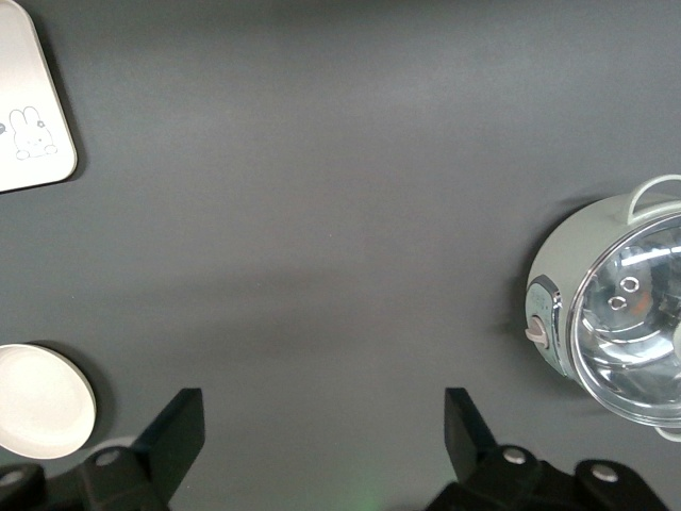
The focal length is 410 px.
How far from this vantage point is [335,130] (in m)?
0.518

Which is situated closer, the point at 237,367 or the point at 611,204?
the point at 611,204

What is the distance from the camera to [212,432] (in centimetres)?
64.5

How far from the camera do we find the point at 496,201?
527 millimetres

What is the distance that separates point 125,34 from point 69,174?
196 millimetres

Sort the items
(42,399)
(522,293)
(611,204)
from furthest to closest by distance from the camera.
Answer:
(42,399) → (522,293) → (611,204)

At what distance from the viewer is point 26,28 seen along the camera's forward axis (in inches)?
19.86

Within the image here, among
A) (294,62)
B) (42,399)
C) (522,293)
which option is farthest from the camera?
(42,399)

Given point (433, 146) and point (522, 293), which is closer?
point (433, 146)

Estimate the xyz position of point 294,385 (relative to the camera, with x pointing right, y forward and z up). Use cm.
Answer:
(-7.3, 61.4, -19.2)

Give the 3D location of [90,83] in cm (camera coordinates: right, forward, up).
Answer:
(-32.4, 52.3, 22.3)

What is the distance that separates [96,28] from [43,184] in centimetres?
22.0

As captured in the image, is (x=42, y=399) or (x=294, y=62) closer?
(x=294, y=62)

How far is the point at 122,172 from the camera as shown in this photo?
0.549 meters

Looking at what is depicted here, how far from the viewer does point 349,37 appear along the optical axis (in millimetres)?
490

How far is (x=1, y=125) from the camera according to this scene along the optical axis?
1.775 feet

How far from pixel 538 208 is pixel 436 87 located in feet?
0.656

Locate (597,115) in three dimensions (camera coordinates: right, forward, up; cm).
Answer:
(30.7, 49.3, 17.1)

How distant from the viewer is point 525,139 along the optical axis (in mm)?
506

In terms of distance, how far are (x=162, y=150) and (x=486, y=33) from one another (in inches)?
16.86

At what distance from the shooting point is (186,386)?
62.7cm

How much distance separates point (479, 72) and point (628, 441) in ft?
1.858

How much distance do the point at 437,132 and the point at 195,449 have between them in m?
0.461
